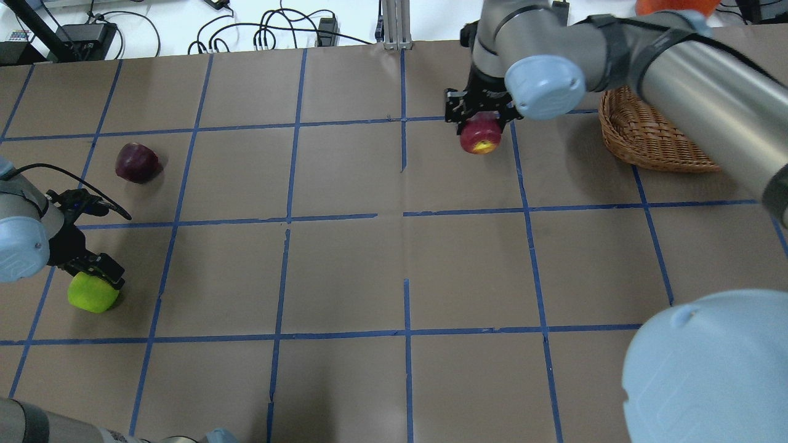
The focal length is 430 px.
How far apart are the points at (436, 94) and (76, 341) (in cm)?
89.3
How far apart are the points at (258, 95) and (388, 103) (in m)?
0.317
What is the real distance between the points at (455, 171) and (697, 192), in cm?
48.9
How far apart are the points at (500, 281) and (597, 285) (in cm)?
17.7
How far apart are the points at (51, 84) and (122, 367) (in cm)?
78.2
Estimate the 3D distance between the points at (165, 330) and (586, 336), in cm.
77.5
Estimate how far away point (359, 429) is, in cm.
72.2
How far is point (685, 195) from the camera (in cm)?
86.5
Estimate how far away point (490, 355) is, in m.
0.765
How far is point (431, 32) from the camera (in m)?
1.201
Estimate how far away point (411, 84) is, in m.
1.028
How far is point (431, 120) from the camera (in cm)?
98.2
